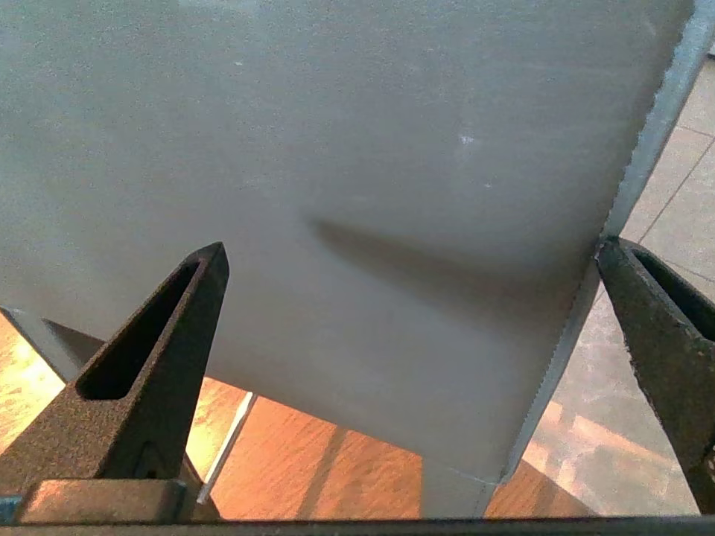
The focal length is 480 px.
<question>How far is point (367, 447) from me, looking through this camera? I need it in m. Roughly is fine.</question>
<answer>0.77 meters</answer>
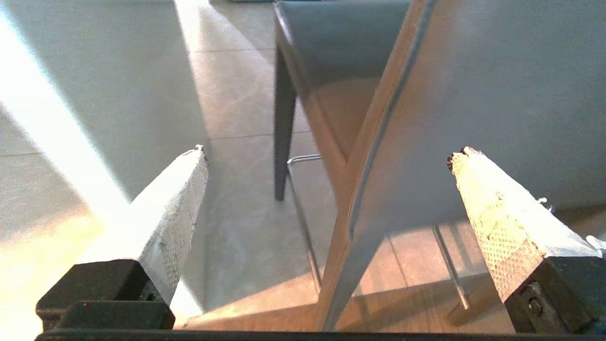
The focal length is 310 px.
<question>How far is point (467, 321) from me, looking through this camera? I need it in m. Roughly is fine.</question>
<answer>0.73 meters</answer>
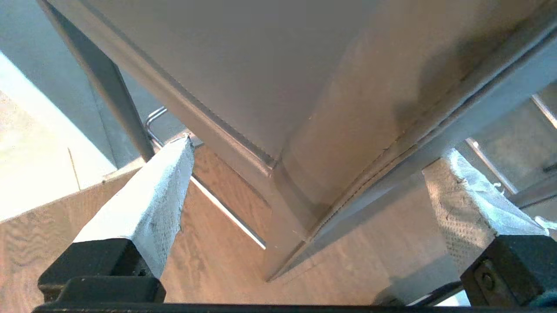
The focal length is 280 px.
<question>How far is point (82, 101) from me, looking through this camera? I need it in m. Roughly is fine.</question>
<answer>0.59 meters</answer>
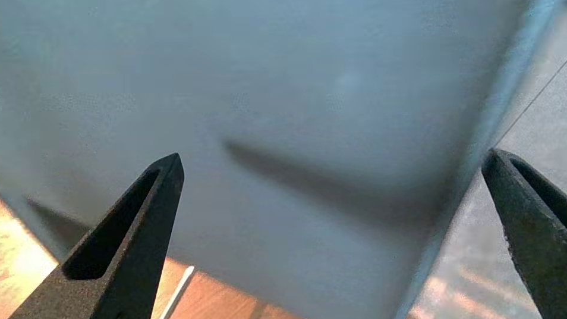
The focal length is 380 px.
<question>How far is point (512, 133) from me, looking through this camera? I need it in m. Roughly is fine.</question>
<answer>1.09 meters</answer>
